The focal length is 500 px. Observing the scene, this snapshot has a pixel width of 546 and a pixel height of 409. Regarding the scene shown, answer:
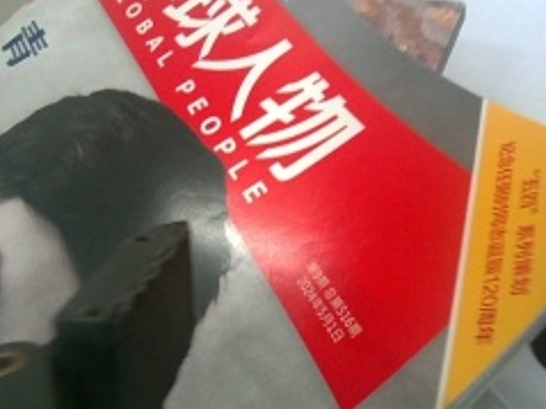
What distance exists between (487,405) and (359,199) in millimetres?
54

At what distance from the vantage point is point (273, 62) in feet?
0.491

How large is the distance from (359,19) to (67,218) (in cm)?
10.3

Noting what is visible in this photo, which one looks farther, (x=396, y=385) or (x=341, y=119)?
(x=341, y=119)

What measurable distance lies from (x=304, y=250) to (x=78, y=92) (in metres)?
0.105

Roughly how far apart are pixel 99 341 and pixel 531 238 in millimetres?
79

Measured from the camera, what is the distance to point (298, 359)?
0.103 metres

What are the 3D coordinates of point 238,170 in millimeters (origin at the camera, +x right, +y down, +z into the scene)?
(-9, -9, 136)

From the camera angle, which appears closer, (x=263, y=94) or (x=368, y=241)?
(x=368, y=241)

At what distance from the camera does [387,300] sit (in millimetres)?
102

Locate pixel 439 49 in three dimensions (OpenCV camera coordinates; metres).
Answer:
(0.049, -0.045, 0.142)

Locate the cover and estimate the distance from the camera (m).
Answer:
(314, 179), 0.126 m

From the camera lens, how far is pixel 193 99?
155mm

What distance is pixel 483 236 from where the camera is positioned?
10.0 centimetres

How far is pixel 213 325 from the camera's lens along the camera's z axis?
0.101 m

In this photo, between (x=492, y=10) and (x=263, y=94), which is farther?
(x=492, y=10)

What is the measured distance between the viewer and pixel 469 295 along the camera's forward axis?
3.70 inches

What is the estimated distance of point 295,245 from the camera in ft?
0.388
